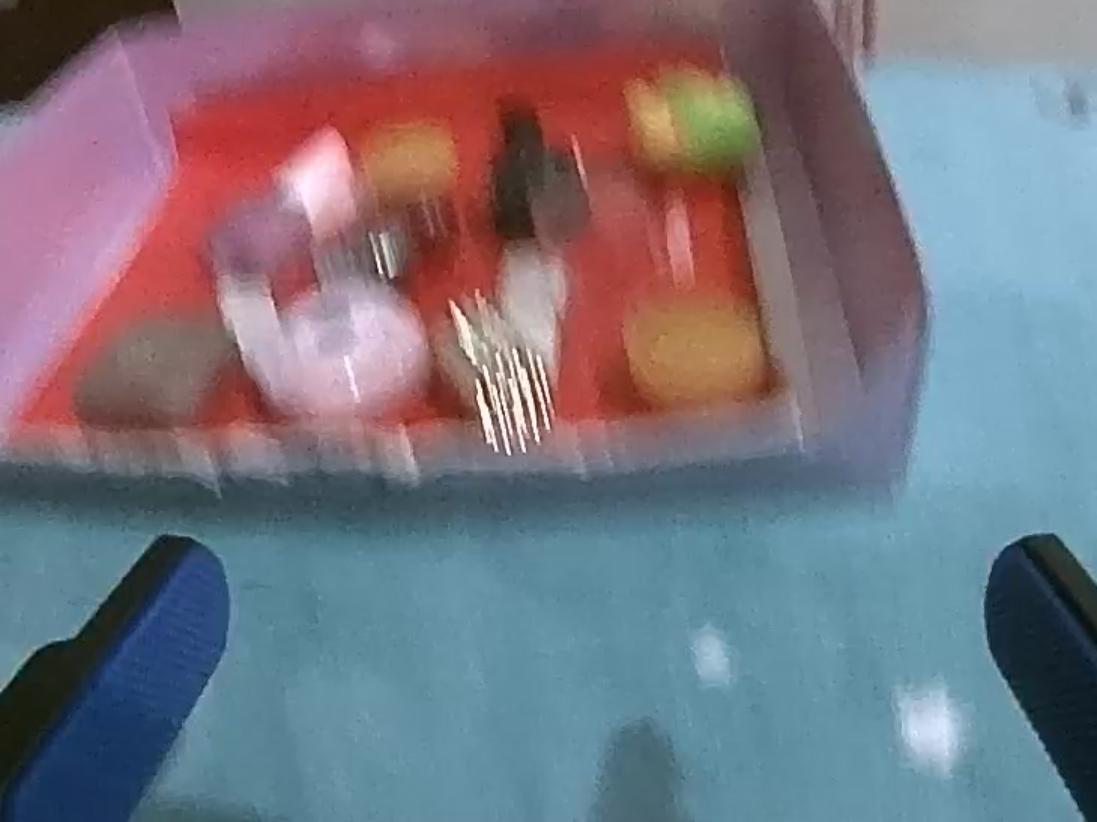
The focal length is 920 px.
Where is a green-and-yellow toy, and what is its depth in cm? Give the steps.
Position in the image: (689, 126)
Edges: (633, 132), (756, 113)
Apparent size = sqrt((756 - 633)^2 + (132 - 113)^2) = 124 px
Physical size ≈ 4.6 cm
Distance = focal length * physical size / apparent size = 920 * 4.6 / 124 = 34.1 cm
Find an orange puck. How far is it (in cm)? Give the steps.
Position in the image: (695, 347)
Edges: (627, 355), (765, 344)
Apparent size = sqrt((765 - 627)^2 + (355 - 344)^2) = 138 px
Physical size ≈ 3.8 cm
Distance = focal length * physical size / apparent size = 920 * 3.8 / 138 = 25.3 cm
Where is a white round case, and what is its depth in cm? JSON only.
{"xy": [340, 356], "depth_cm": 25.5}
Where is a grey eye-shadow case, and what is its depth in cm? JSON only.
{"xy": [148, 367], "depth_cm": 26.4}
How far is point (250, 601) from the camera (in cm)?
22.0
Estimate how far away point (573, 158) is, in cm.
34.2
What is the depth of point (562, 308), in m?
0.302
